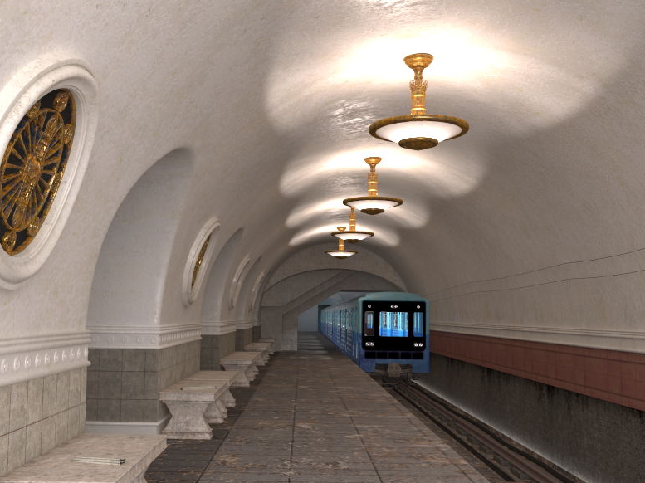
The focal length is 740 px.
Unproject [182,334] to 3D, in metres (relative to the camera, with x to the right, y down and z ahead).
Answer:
(-1.82, 1.20, 9.47)

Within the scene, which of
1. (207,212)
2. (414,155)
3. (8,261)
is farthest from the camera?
(414,155)

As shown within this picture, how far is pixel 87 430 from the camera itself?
7796 mm

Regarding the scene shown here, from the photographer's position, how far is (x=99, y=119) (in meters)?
4.38

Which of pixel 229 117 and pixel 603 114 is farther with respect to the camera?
pixel 603 114

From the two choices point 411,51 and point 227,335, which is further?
point 227,335

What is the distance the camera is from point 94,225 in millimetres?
5042

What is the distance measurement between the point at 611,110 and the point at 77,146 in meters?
5.33

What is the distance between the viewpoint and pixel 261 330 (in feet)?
91.8

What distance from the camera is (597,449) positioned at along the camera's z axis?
33.9 feet

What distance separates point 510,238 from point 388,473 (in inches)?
285

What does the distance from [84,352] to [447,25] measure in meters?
4.27

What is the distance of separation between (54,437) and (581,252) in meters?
7.77

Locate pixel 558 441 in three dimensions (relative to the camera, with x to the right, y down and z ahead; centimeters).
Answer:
(377, 321, 1187)

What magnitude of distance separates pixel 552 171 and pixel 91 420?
6331mm

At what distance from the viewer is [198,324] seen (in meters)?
11.0

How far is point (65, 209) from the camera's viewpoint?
4.18 metres

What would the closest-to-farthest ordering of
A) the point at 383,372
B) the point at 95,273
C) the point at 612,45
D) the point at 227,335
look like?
1. the point at 612,45
2. the point at 95,273
3. the point at 227,335
4. the point at 383,372

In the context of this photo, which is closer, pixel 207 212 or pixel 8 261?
pixel 8 261

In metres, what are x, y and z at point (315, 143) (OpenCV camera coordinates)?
(-0.10, -1.39, 10.46)

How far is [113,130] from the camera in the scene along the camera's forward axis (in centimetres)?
469

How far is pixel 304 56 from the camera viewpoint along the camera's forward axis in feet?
22.2

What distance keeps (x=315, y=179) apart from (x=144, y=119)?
833 cm
